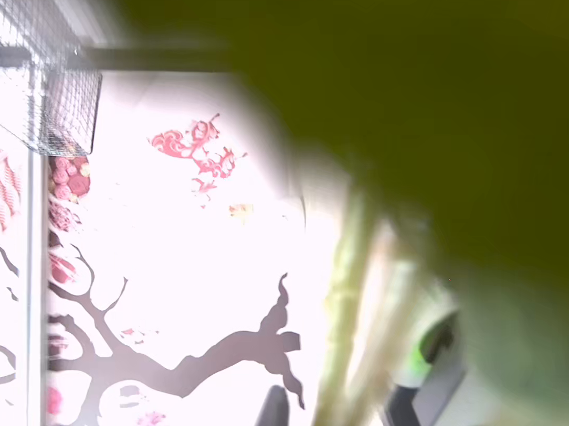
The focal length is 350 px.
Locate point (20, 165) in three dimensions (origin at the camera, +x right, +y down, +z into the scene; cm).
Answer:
(-46.6, -8.0, 65.1)

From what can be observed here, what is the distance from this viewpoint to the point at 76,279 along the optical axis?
64.4cm

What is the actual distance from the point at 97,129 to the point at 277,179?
13.71 inches

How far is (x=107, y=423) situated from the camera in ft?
2.05

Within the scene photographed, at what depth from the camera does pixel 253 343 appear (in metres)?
0.67

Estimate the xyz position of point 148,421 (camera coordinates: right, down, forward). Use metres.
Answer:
(-0.232, 0.334, 0.632)

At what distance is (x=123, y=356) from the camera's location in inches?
25.17

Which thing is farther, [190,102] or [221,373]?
[190,102]

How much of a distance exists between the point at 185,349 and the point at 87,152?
0.38m

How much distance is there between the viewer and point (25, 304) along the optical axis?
23.86 inches

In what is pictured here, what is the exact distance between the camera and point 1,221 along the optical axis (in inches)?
25.07

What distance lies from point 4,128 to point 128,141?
0.18 m

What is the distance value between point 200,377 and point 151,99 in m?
0.50

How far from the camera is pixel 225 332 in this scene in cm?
66.8

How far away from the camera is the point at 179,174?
69.1cm

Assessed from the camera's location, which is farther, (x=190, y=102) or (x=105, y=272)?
(x=190, y=102)

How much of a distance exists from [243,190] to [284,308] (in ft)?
0.75

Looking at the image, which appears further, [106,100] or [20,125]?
[106,100]

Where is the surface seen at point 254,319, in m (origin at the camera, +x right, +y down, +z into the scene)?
(-0.056, 0.188, 0.678)

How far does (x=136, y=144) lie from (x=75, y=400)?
1.397 feet

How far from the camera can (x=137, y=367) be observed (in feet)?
2.10
